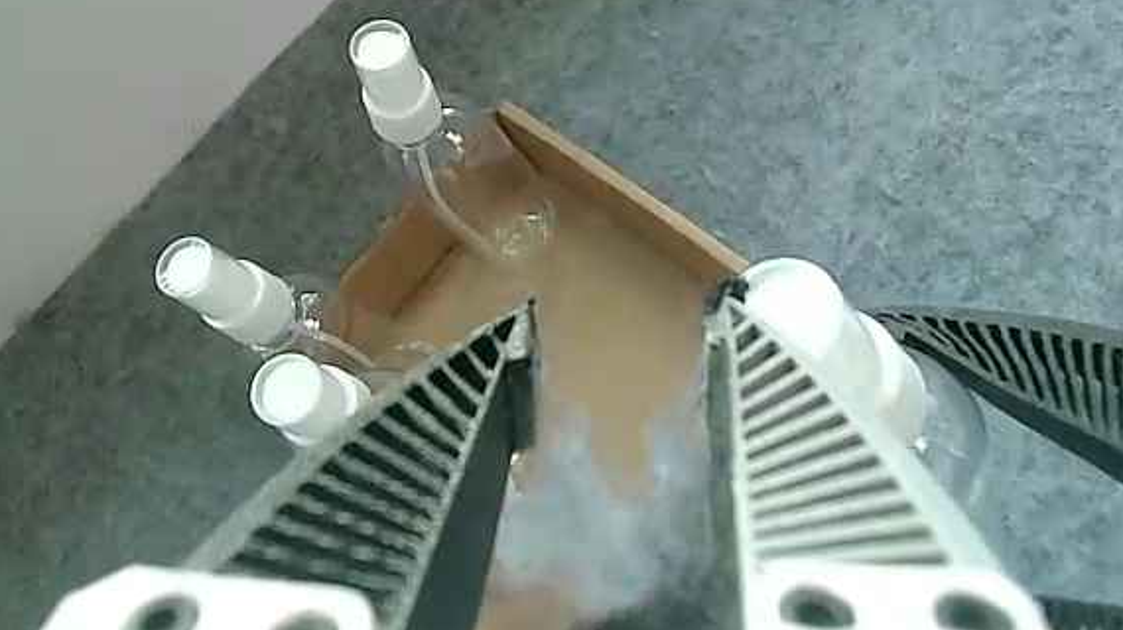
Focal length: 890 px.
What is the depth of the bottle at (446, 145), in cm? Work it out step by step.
Physical span ~ 3.7 cm
Endpoints: (409, 180), (484, 110)
Span in the image = sqrt((484 - 409)**2 + (180 - 110)**2) = 103 px
Depth = focal length * physical span / span in the image = 890 * 3.7 / 103 = 32.0 cm
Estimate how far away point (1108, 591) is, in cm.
26.8
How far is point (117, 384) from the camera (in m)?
0.42
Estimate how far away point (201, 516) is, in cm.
37.6
